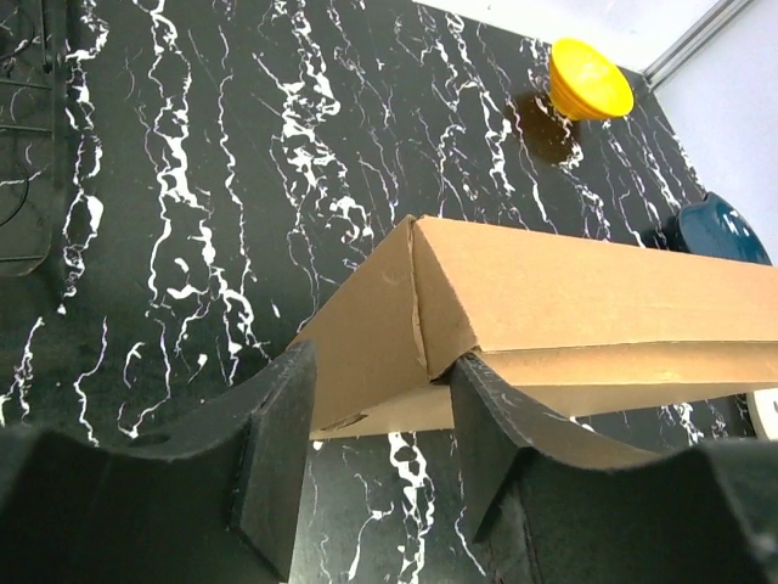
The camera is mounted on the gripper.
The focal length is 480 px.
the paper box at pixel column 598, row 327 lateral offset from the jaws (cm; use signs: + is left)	-7.2
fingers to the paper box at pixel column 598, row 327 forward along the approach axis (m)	0.013
